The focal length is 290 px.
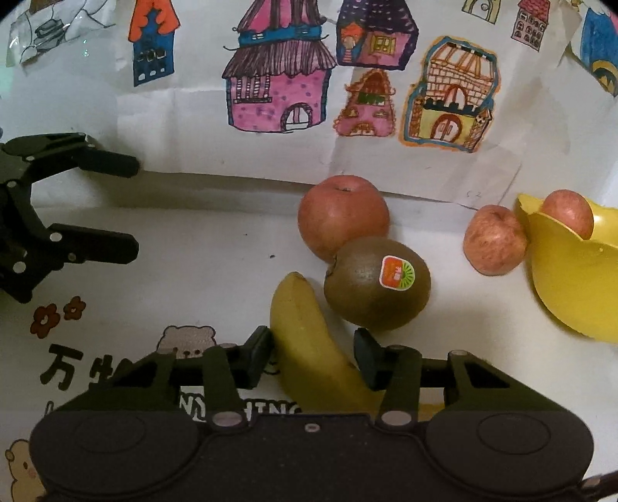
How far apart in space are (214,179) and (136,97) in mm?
100

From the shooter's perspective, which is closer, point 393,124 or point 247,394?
point 247,394

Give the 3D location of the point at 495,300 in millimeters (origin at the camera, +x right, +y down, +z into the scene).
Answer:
(161, 30, 216)

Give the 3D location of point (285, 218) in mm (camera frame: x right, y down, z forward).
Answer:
(-23, -41, 247)

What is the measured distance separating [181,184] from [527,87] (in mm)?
322

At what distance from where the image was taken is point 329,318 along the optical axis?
0.186 m

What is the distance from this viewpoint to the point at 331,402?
114 mm

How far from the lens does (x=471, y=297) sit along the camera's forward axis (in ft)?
0.707

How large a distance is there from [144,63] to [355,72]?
0.159 metres

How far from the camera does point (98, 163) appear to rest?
0.566ft

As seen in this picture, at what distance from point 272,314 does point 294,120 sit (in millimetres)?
139

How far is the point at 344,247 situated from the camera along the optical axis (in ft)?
0.574

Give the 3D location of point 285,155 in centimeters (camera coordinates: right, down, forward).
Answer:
(-2.1, -8.6, 21.2)

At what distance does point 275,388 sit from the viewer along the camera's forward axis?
149 millimetres

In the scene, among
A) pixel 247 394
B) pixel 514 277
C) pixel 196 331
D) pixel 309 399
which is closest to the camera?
pixel 309 399

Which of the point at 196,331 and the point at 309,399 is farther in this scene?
the point at 196,331

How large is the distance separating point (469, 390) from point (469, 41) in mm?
235

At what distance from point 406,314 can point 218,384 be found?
0.394 feet

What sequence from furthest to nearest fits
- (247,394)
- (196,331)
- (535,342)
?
(535,342) → (196,331) → (247,394)

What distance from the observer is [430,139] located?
8.23 inches

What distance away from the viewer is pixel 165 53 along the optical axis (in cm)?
14.7

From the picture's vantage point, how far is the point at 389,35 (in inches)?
5.87

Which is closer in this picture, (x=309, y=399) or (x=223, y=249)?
(x=309, y=399)
